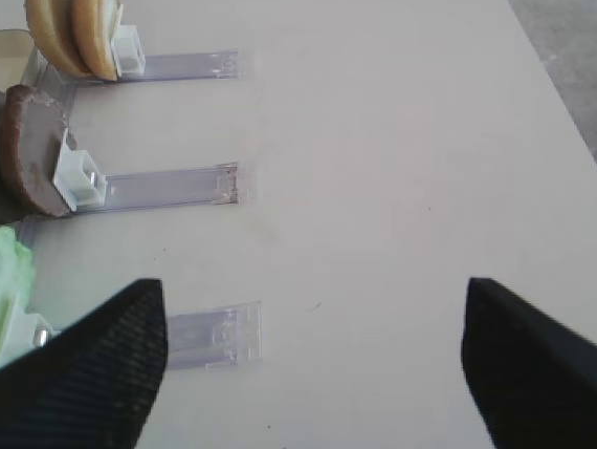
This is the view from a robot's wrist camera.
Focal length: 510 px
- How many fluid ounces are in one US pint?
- There are 16 US fluid ounces in one US pint.
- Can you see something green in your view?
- Yes, there is a light green item at the left edge.
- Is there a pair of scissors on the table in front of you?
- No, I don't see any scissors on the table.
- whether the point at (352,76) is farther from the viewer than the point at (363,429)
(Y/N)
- Y
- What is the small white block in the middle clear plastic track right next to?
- A round, dark brown patty.
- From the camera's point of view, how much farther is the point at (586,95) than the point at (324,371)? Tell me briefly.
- Approximately 52.0 inches.
